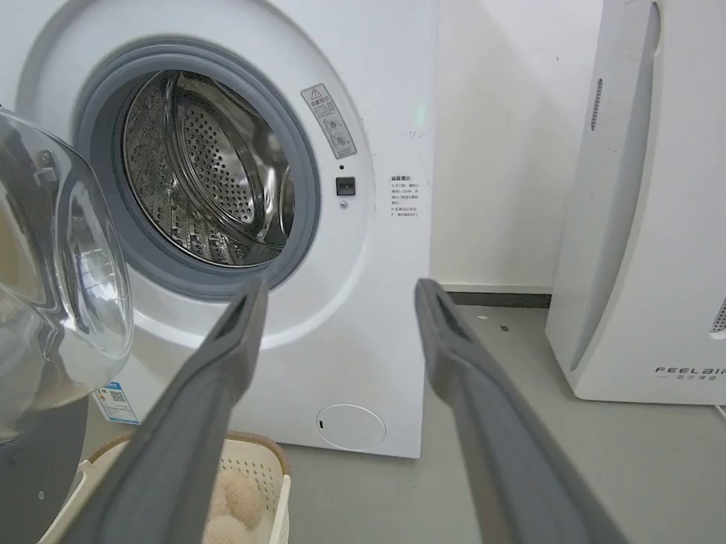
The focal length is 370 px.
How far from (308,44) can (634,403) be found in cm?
83.6

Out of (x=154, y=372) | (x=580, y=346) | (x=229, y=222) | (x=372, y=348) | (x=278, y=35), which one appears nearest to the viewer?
(x=278, y=35)

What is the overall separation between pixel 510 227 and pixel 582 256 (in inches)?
9.99

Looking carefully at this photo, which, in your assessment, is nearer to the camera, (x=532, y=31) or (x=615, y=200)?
(x=615, y=200)

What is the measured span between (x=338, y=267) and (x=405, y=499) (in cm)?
39.5

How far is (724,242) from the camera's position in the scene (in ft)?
1.771

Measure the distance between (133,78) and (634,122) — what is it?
64.9cm

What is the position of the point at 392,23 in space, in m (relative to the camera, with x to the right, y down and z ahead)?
(0.027, -0.230, 0.341)

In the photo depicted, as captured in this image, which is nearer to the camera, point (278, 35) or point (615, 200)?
point (278, 35)

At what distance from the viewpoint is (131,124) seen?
50.1 cm

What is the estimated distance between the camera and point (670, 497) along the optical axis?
0.575m

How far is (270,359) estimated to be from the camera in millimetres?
551

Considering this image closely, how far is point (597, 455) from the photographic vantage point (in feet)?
2.119

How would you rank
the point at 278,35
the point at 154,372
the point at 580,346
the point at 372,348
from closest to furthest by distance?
the point at 278,35, the point at 372,348, the point at 154,372, the point at 580,346

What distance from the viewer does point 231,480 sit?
0.520 meters

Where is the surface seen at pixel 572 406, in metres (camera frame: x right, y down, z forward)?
(0.402, 0.260, 0.741)

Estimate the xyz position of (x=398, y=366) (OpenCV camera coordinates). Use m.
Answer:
(0.050, 0.132, 0.528)

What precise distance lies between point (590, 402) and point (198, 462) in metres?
0.860

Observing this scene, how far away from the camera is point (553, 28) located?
743 millimetres

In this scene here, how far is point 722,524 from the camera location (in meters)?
0.533

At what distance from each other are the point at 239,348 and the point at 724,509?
800 mm

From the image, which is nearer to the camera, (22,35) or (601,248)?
(22,35)

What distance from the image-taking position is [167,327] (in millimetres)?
566
